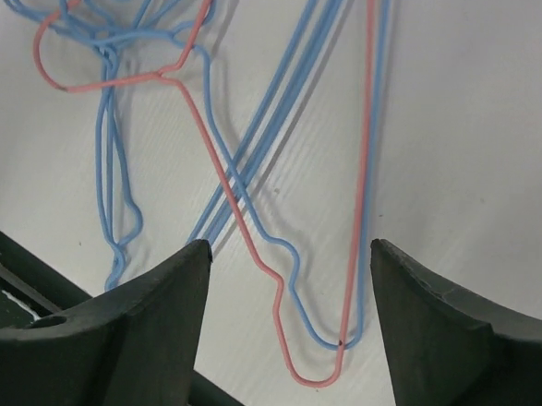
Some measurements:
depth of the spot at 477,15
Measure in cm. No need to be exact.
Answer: About 22 centimetres from the camera.
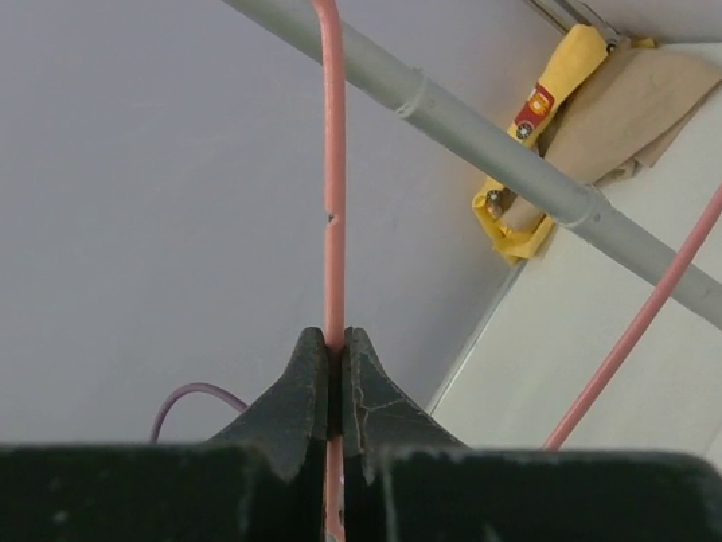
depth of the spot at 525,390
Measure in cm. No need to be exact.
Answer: About 63 centimetres from the camera.
